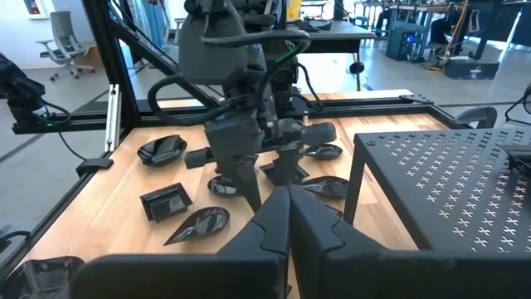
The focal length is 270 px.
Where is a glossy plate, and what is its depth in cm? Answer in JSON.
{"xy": [207, 221], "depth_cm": 35.8}
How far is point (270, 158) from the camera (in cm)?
50.3
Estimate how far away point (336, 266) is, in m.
0.056
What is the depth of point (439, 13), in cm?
374.9
